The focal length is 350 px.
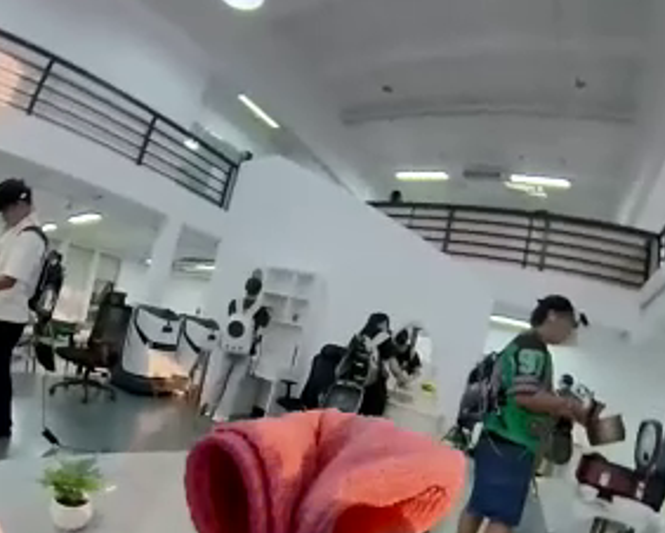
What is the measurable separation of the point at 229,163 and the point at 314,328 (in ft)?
8.932

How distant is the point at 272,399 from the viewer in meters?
3.530

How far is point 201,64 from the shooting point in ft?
15.180

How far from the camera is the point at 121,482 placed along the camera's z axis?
507 millimetres

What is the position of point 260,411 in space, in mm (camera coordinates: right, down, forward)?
(-855, 1694, 3914)

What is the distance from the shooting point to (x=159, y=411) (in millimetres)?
3110

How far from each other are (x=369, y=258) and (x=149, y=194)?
2616 mm

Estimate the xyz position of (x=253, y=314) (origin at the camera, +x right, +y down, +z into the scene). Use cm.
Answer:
(-88.8, 52.2, 394.7)

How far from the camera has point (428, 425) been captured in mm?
2877

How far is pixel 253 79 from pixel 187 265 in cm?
284.1

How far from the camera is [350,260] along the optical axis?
396.1cm

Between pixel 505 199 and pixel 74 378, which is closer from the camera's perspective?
pixel 74 378

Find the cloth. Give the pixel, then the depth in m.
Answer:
[314, 498], 0.069 m

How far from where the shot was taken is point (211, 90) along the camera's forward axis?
4.809 m

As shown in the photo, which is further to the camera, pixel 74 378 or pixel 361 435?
pixel 74 378

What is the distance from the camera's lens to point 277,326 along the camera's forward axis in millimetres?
4032

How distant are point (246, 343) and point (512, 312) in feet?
10.873

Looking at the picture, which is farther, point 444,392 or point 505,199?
point 505,199
